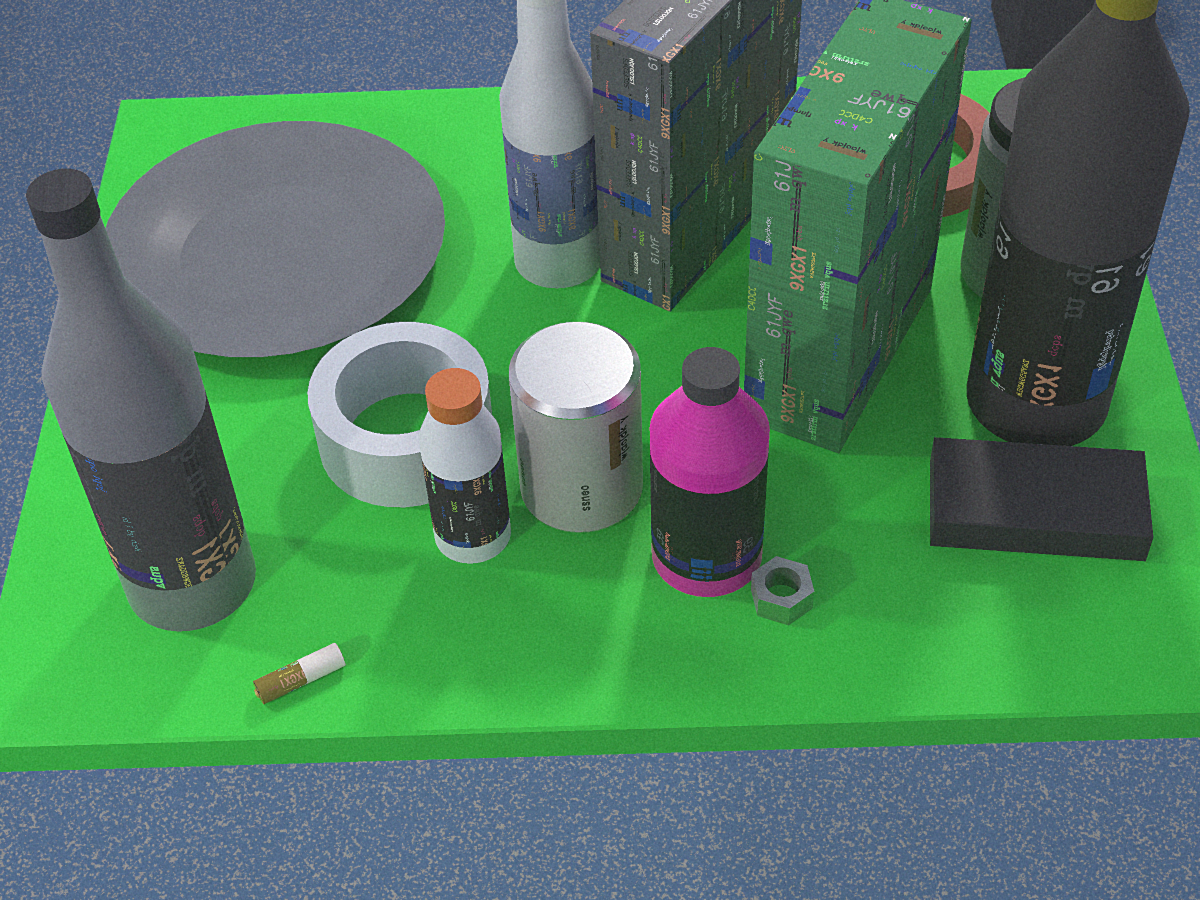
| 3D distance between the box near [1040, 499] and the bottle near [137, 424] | 509 millimetres |
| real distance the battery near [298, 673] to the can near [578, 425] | 207 millimetres |
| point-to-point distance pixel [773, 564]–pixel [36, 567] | 433 millimetres |
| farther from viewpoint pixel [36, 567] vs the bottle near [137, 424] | Pixel [36, 567] |
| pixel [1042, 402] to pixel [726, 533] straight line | 220 millimetres |
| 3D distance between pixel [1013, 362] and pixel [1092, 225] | 120 millimetres |
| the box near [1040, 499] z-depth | 1058 millimetres |
